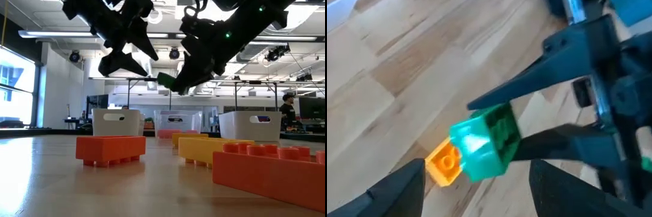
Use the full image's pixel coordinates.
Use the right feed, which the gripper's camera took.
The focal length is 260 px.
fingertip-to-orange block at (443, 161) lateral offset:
left 25 mm
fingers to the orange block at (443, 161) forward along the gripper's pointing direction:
135 mm
